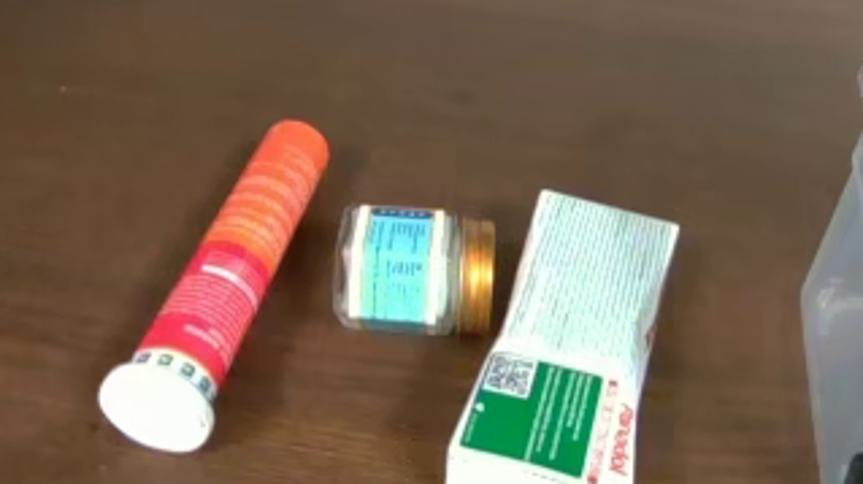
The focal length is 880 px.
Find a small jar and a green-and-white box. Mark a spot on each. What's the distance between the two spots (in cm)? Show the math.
Small jar: pixel (409, 250), depth ≈ 28.4 cm
Green-and-white box: pixel (542, 447), depth ≈ 24.1 cm
Difference across the image ≈ 6.3 cm
Depth difference = 28.4 − 24.1 = 4.3 cm
Total distance = √(difference across the image² + depth difference²) = √(6.3² + 4.3²) = 7.6 cm
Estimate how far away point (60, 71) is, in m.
0.416
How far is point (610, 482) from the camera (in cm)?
23.6
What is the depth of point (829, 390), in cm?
28.2
